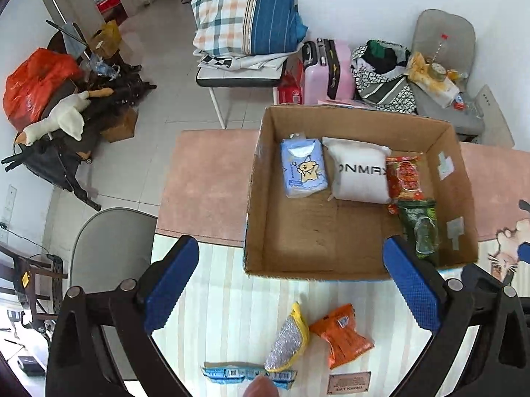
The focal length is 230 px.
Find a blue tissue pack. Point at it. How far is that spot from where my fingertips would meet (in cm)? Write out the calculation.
Where the fingertips would meet: at (290, 229), depth: about 13.1 cm
Blue tissue pack: at (304, 172), depth: about 38.6 cm
Forward = object depth - fingertip depth = 38.6 - 13.1 = 25.5 cm
Right of the fingertips: about 2.4 cm
Down from the fingertips: about -3.1 cm
Distance = sqrt(forward^2 + right^2 + down^2) = sqrt(25.5^2 + 2.4^2 + (-3.1)^2) = 25.8 cm
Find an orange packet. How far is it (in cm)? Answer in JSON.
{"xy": [342, 335], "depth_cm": 27.0}
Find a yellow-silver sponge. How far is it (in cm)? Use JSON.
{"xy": [287, 344], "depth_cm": 28.5}
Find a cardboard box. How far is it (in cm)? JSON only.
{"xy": [259, 178], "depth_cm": 33.2}
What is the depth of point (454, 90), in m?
0.814
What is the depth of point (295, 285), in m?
0.341
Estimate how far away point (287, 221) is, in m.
0.381
